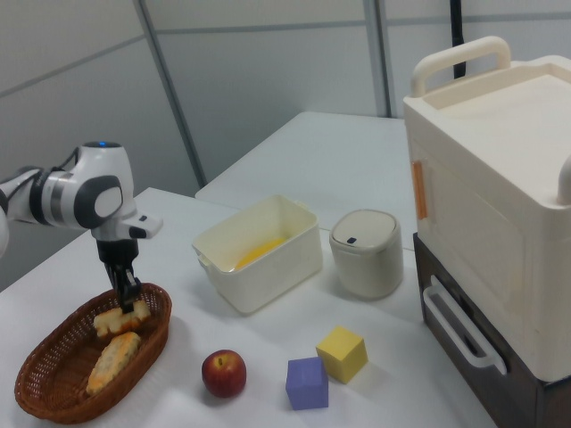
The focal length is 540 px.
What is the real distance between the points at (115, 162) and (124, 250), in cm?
17.6
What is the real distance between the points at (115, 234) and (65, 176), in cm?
15.1
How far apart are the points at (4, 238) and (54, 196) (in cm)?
18.5
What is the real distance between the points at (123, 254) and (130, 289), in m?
0.069
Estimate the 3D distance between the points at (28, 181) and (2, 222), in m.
0.221
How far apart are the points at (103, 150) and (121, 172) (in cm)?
5.2
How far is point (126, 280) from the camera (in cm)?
107.1
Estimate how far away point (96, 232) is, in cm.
101.7
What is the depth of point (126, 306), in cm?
110.5
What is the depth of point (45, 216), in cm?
91.8
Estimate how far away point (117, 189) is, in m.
0.955
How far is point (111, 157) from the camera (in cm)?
96.2
